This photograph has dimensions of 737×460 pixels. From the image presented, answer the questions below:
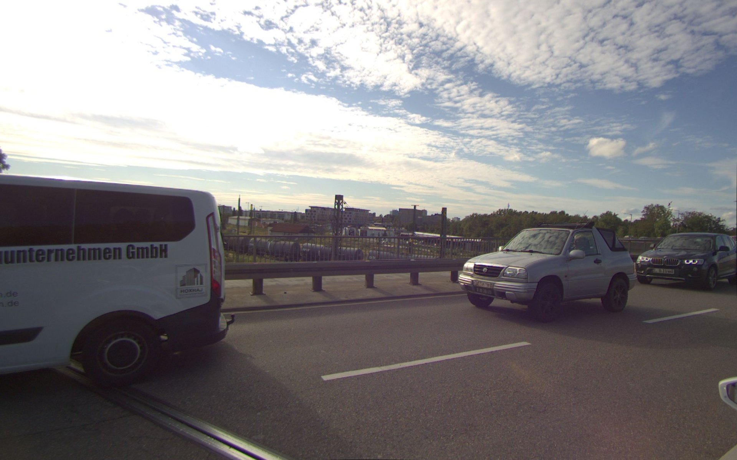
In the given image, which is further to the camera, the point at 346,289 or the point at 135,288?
the point at 346,289

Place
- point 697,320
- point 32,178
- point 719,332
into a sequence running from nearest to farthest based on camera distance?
point 32,178, point 719,332, point 697,320

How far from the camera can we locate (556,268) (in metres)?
6.72

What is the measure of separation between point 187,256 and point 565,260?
6.19 meters

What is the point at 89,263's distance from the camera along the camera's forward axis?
3.47 meters

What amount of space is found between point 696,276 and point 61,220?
1454cm

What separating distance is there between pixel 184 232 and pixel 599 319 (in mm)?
6712

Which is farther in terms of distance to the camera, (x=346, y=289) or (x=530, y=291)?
(x=346, y=289)

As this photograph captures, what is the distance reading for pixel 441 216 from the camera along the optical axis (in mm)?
37945

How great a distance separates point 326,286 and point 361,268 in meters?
0.91

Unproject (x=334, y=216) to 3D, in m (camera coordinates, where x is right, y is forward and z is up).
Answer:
(-2.22, 23.11, 0.98)

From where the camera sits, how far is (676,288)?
10.7 metres

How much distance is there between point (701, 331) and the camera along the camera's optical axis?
19.3ft

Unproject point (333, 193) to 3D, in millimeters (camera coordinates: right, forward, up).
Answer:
(-2295, 22826, 2322)

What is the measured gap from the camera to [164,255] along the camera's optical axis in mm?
3761

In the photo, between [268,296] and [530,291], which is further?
[268,296]

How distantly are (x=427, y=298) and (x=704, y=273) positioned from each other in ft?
30.0

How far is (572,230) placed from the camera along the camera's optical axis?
23.7 ft

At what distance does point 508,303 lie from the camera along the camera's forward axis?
311 inches

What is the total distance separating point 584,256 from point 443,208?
30.9 meters

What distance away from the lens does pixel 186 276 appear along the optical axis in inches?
153

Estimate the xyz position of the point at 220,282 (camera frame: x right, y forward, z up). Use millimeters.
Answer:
(-1625, 4064, -517)

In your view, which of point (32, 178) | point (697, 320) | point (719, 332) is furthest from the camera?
point (697, 320)
